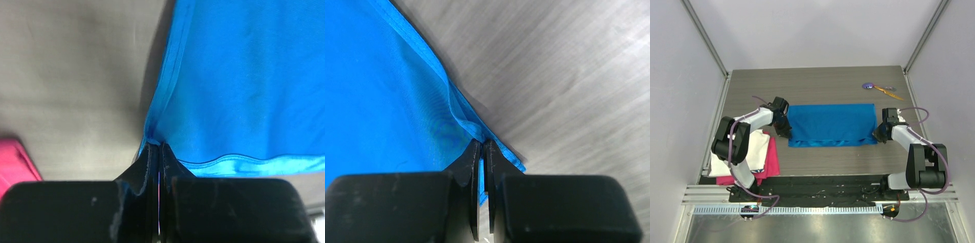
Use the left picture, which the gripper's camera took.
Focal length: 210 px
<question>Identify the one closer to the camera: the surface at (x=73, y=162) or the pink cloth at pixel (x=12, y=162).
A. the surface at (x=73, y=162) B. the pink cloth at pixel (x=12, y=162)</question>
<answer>B. the pink cloth at pixel (x=12, y=162)</answer>
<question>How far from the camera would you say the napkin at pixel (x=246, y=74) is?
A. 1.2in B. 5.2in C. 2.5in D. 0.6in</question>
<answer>B. 5.2in</answer>
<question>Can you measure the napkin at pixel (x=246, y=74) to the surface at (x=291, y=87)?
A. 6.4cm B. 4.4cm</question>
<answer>B. 4.4cm</answer>
